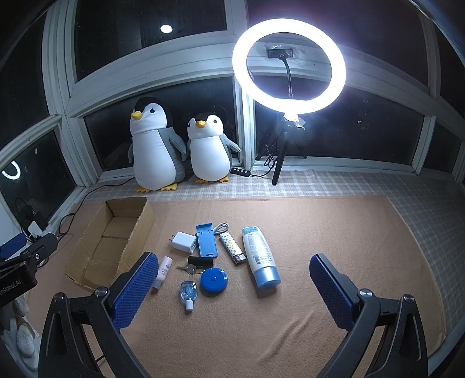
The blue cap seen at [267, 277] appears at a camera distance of 11.0 in.
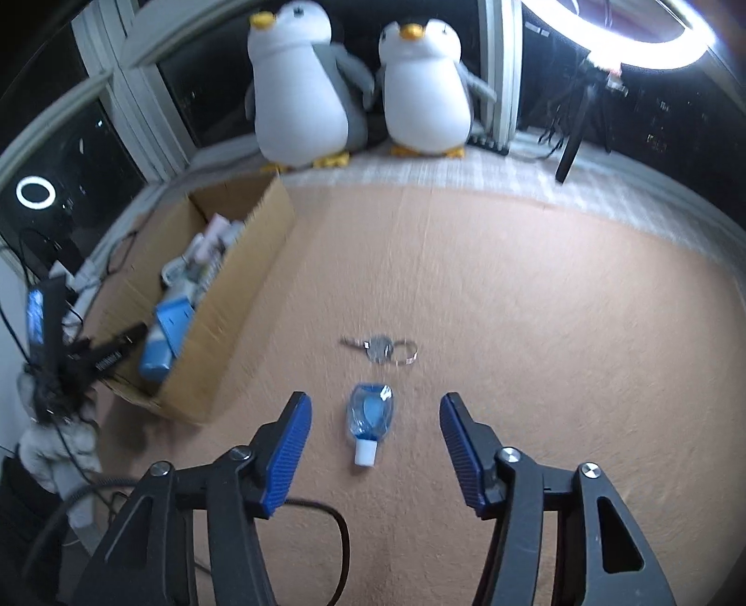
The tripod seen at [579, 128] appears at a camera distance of 9.4 in.
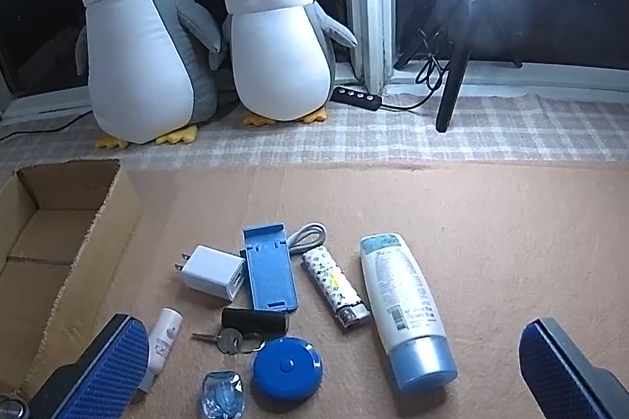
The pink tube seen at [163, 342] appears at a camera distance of 12.1 in.
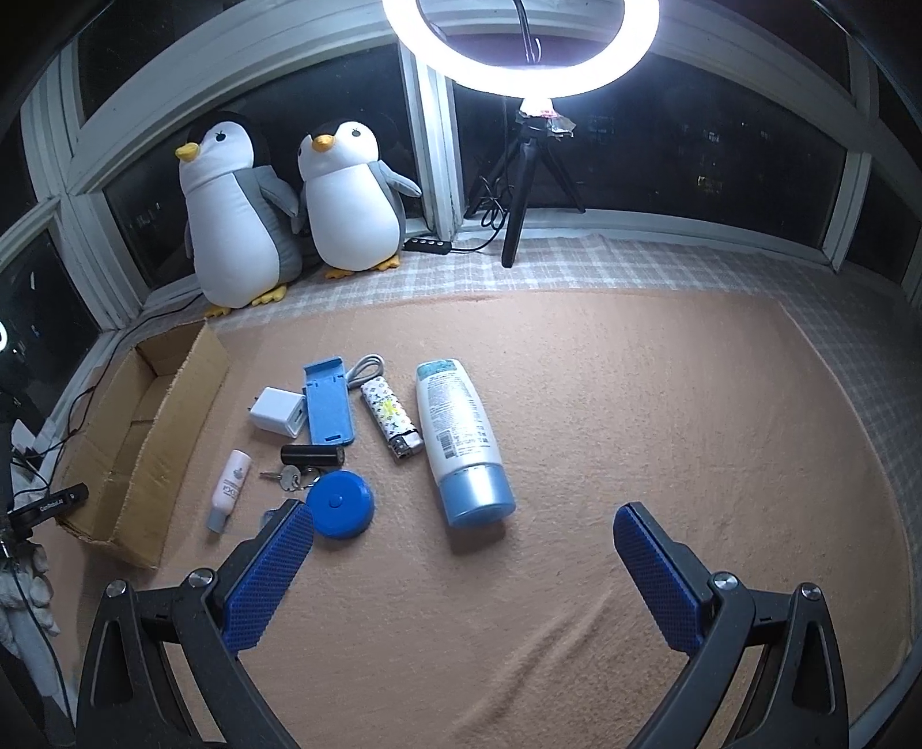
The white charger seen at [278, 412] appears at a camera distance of 10.5 in.
